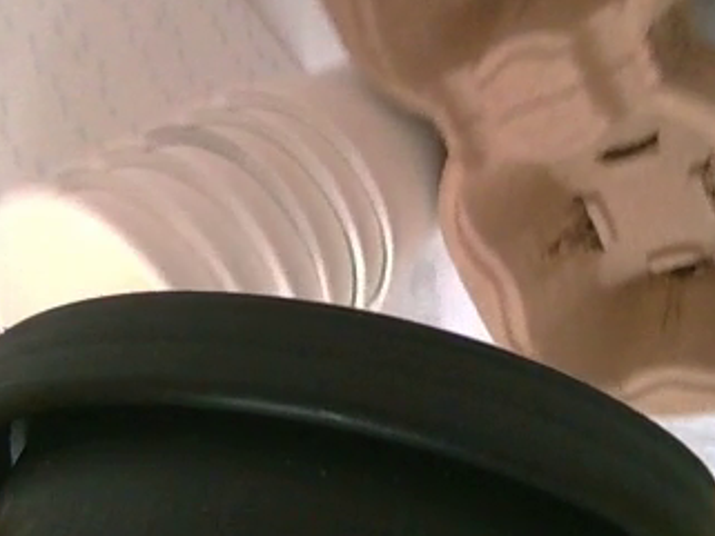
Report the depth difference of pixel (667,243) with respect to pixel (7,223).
by 2.4 inches
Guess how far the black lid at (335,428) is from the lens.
The depth is 2.8 inches.
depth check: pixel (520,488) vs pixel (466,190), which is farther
Pixel (466,190) is the more distant one.
